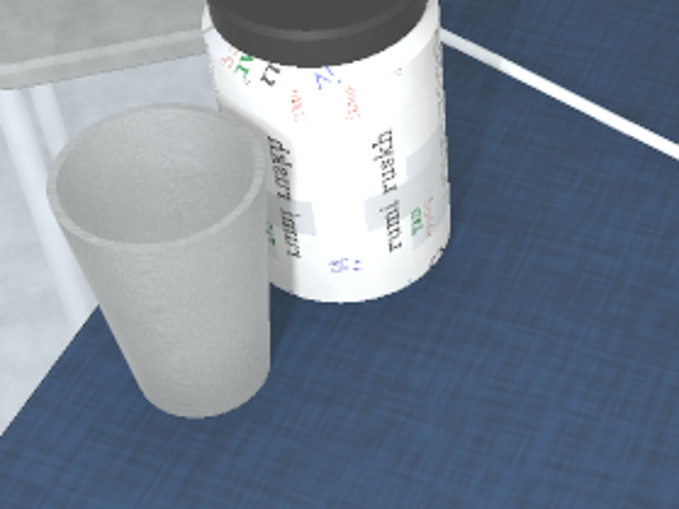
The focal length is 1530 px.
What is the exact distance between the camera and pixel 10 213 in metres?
2.023

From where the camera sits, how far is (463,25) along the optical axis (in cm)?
69.9

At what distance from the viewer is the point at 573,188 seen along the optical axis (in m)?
0.620

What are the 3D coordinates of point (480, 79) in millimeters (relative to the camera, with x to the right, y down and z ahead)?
(62, -77, 672)

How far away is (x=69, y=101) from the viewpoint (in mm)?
2168

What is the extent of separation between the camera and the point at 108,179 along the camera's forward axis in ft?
1.749

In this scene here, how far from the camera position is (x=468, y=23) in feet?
2.296

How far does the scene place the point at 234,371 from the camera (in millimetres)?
541

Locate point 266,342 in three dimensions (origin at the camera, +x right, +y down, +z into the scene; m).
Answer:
(-0.026, 0.031, 0.553)

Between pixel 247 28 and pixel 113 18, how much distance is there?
1051 mm

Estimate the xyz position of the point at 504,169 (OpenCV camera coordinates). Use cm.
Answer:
(6.8, -3.5, 63.1)

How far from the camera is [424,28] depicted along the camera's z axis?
520 millimetres

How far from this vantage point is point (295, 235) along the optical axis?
559 mm
